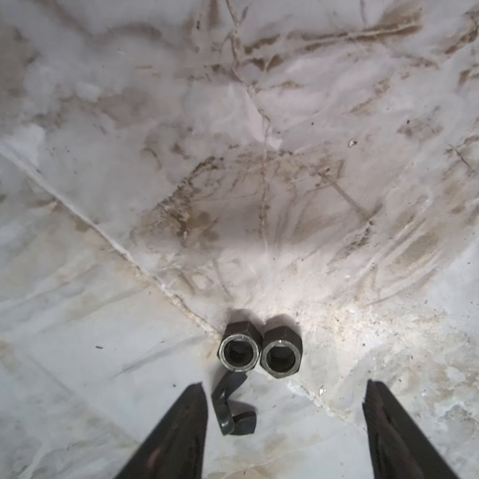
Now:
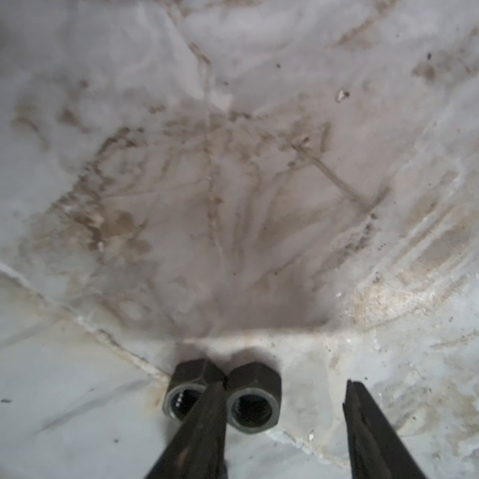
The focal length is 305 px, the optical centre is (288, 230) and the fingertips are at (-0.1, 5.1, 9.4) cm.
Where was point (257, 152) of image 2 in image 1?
[295, 176]
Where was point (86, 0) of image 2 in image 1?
[199, 81]
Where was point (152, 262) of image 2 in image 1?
[218, 247]
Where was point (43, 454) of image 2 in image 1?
[118, 394]
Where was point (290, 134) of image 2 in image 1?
[317, 166]
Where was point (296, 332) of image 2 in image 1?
[314, 305]
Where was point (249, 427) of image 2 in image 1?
[278, 372]
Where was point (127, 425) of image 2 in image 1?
[184, 373]
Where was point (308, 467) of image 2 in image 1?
[317, 418]
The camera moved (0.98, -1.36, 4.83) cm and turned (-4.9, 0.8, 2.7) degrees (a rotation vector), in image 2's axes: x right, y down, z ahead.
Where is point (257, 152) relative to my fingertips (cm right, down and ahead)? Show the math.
Match in image 1: (295, 176)
Lens distortion: small
Corrected for the turn = (295, 176) rotated by (4.9, -0.8, -2.7) degrees = (288, 148)
Shift in x = 288 - 257 = 31 px
Pixels from centre = 288 - 288 = 0 px
Depth = (focal length * move right - pixels from centre * move ahead) / shift = (305 * 0.98 - 0 * 4.83) / 31 = (298.9 - 0) / 31 = 298.9 / 31 = 9.6 cm
Right of the camera: about -1.0 cm
Down from the camera: about -2.3 cm
Offset = (right, down, depth) - fingertips = (-1.0, -2.3, 9.6) - (-0.1, 5.1, 9.4) = (-0.9, -7.4, 0.2) cm
Would the fingertips close on that exact spot? no
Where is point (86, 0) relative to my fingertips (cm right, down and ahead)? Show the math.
Match in image 1: (199, 81)
Lens distortion: small
Corrected for the turn = (199, 81) rotated by (4.9, -0.8, -2.7) degrees = (182, 51)
Shift in x = 182 - 86 = 96 px
Pixels from centre = 182 - 288 = -106 px
Depth = (focal length * move right - pixels from centre * move ahead) / shift = (305 * 0.98 - (-106) * 4.83) / 96 = (298.9 - (-511.98)) / 96 = 810.88 / 96 = 8.4 cm
Right of the camera: about -5.6 cm
Down from the camera: about -6.0 cm
Offset = (right, down, depth) - fingertips = (-5.6, -6.0, 8.4) - (-0.1, 5.1, 9.4) = (-5.5, -11.1, -1.0) cm
Would the fingertips close on that exact spot? no
